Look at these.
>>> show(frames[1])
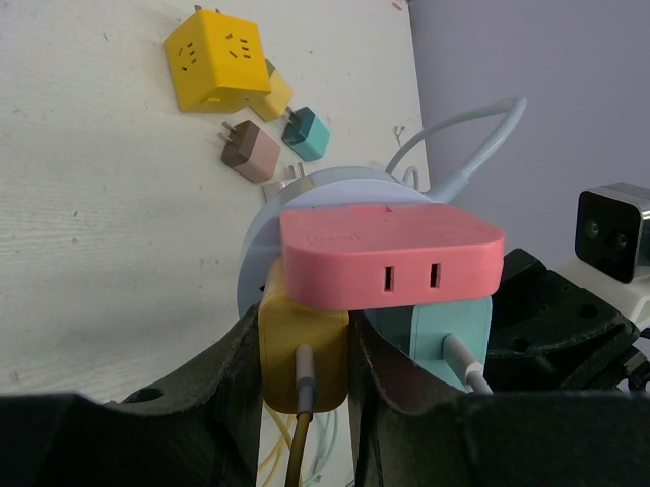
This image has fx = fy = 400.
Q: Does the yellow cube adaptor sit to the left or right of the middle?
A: left
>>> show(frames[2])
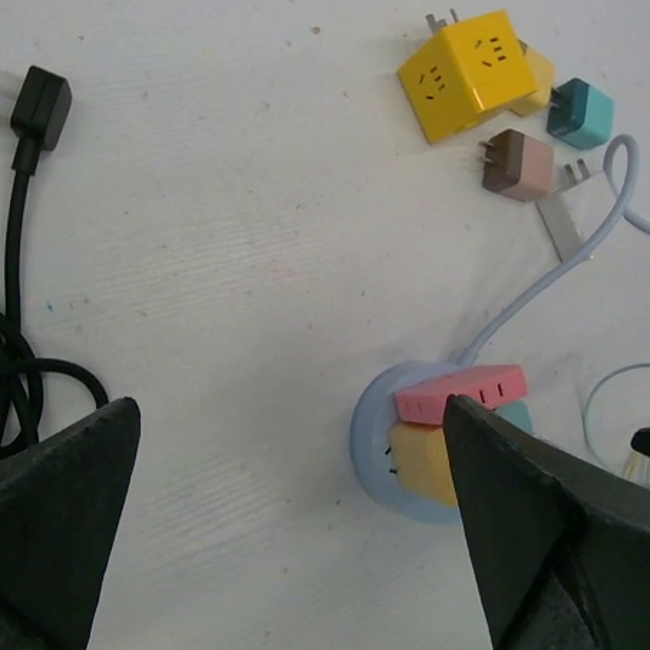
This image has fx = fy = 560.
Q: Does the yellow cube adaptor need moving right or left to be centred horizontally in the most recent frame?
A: left
